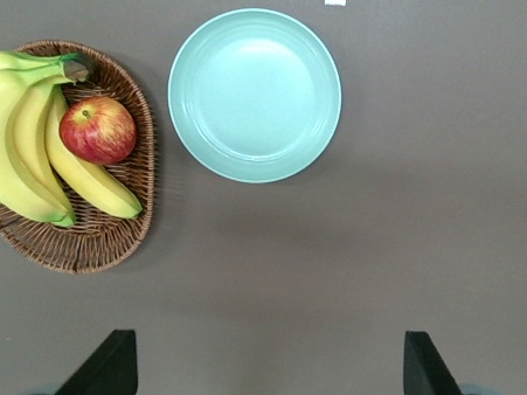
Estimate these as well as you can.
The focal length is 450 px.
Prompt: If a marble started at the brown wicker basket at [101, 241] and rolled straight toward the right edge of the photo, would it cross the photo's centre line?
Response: Yes.

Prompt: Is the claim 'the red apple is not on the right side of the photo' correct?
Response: Yes.

